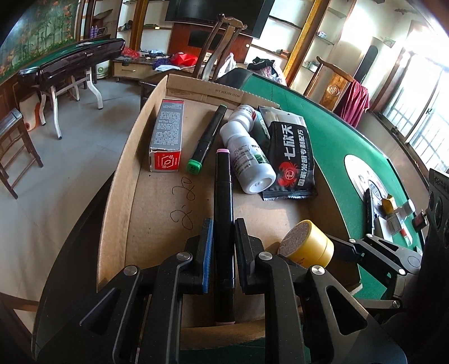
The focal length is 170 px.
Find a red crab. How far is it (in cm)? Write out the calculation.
Position in the image: (288, 175)
Edge pixels: (287, 186), (289, 161)
Apparent size = √((289 − 287)² + (186 − 161)²) = 25 px
True size ≈ 2.6 cm
Depth = focal length × true size / apparent size = 170 × 2.6 / 25 = 17.7 cm
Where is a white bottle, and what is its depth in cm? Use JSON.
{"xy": [247, 156], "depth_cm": 15.2}
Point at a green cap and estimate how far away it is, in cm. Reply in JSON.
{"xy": [206, 139], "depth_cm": 17.4}
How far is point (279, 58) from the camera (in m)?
1.650
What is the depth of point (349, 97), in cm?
91.8
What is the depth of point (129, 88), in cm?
173.3
